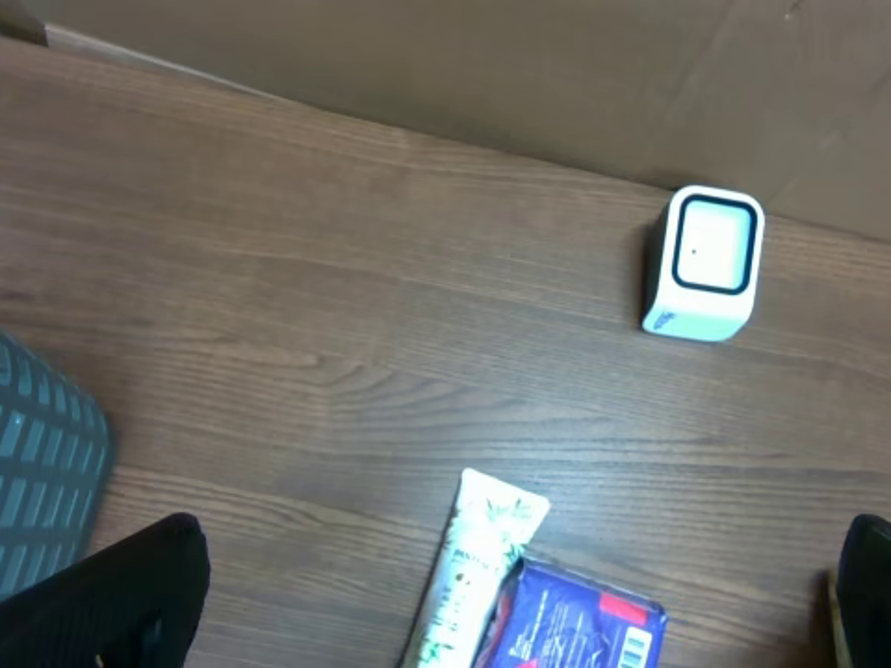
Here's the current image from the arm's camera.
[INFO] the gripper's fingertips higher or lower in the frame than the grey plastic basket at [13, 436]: lower
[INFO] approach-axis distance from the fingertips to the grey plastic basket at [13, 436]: 20.0 cm
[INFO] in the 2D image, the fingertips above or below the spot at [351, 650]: above
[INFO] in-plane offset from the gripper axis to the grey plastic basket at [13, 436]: 27.7 cm to the left / 12.4 cm down
